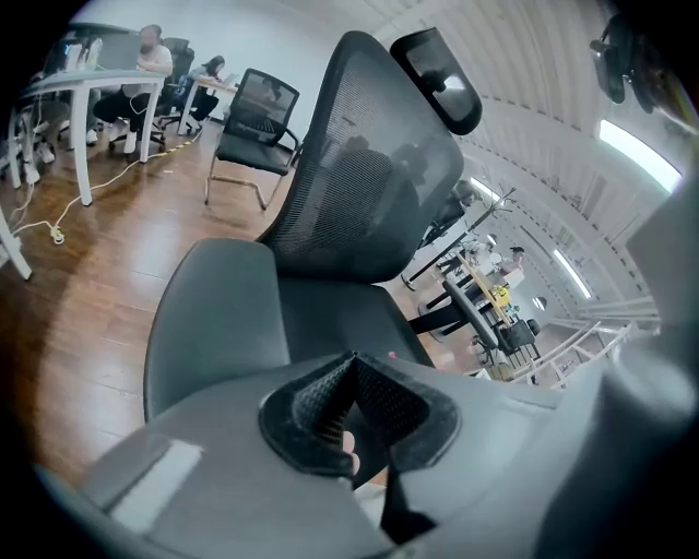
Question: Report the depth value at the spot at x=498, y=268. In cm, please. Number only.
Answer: 145.4

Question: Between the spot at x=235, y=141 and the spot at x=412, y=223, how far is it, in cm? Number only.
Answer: 121.6

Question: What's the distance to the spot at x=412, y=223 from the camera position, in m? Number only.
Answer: 0.447

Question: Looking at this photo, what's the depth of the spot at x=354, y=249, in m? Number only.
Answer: 0.414

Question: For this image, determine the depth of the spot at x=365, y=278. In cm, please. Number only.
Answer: 53.0

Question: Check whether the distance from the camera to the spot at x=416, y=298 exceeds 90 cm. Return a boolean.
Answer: true

